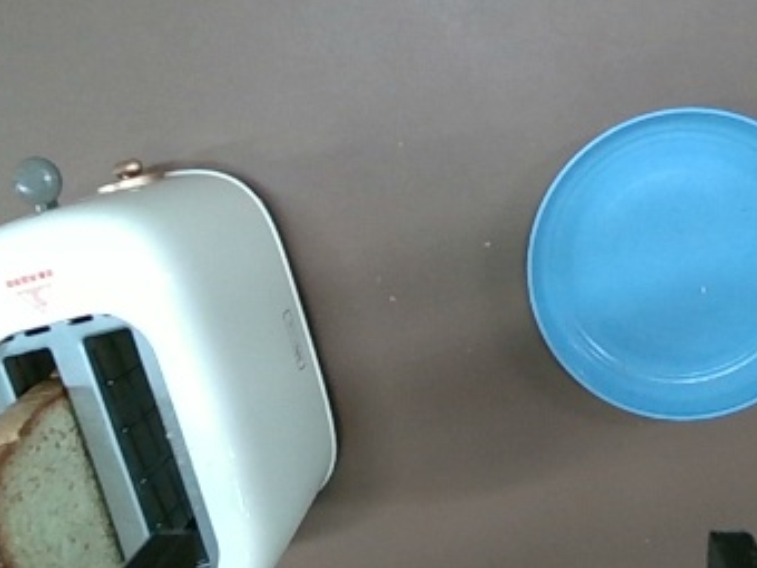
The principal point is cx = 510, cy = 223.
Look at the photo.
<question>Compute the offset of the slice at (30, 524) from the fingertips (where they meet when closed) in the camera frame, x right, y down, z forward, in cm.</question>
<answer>[-20.0, 7.0, 21.0]</answer>
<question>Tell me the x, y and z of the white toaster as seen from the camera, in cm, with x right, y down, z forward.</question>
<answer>[-17.1, 3.3, 40.8]</answer>
